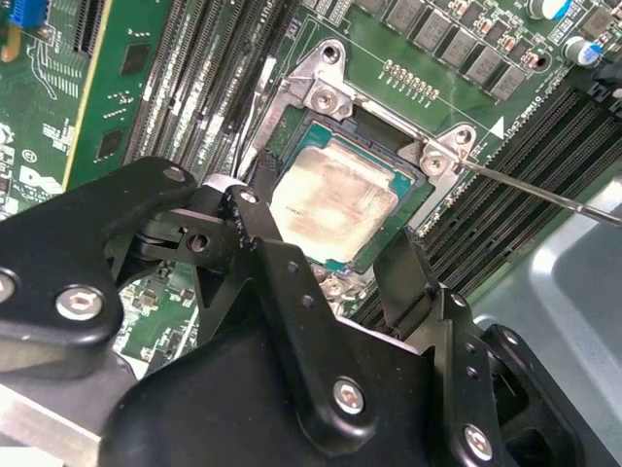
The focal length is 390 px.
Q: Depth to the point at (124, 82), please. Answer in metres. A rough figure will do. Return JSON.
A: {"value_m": 0.11}
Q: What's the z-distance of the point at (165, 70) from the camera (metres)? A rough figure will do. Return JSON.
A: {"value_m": 0.13}
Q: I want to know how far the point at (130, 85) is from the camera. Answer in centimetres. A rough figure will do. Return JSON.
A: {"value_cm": 12}
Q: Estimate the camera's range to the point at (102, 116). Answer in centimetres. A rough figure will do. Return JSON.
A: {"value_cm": 11}
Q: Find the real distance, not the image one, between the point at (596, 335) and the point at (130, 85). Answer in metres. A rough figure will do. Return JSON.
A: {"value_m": 0.18}
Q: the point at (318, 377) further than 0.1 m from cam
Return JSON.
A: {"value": false}
